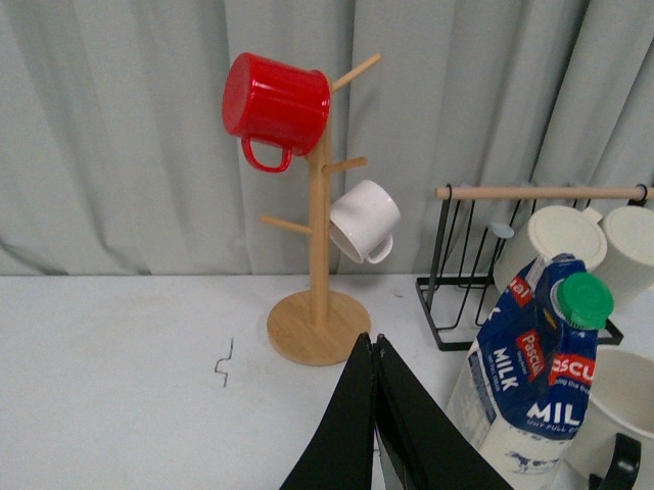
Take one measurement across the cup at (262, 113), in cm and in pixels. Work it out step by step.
Physical size ≈ 8.6 cm
Edges: (223, 103), (323, 129)
Size in the image = √((323 - 223)² + (129 - 103)²) = 103 px
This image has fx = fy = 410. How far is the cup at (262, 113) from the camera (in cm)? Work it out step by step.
Depth = focal length · physical size / size in the image = 410 · 8.6 / 103 = 34.2 cm
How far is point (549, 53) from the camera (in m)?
0.427
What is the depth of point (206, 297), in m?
0.556
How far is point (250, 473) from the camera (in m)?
0.352
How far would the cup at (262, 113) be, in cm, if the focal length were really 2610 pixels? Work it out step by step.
Depth = focal length · physical size / size in the image = 2610 · 8.6 / 103 = 217.9 cm
